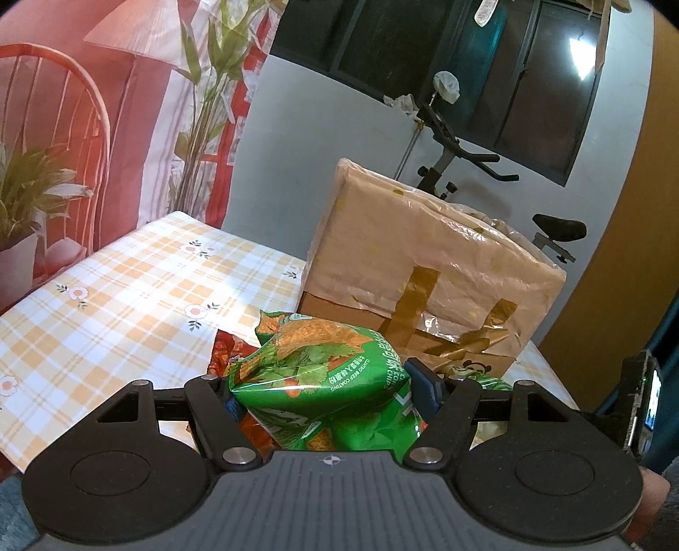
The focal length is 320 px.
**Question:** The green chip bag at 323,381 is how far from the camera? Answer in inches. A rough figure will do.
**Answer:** roughly 4 inches

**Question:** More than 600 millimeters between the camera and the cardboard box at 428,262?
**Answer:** no

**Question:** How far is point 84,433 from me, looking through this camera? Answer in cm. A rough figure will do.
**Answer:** roughly 5 centimeters

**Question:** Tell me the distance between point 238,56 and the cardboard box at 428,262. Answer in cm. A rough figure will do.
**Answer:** roughly 66 centimeters

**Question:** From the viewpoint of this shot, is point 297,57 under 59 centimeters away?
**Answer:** no

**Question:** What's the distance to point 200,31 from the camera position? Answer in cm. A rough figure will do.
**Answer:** roughly 41 centimeters

